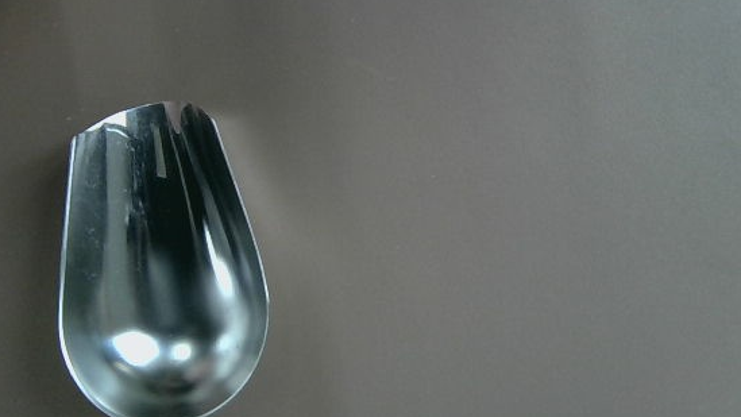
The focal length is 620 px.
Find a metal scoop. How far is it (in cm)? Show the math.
Pixel: (162, 286)
Edge pixels: (60, 295), (266, 295)
Size in the image = 266 - 60 = 206 px
Physical size ≈ 9.6 cm
Depth = focal length · physical size / size in the image = 620 · 9.6 / 206 = 28.9 cm
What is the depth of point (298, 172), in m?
0.31
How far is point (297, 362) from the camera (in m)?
0.32
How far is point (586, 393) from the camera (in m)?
0.32
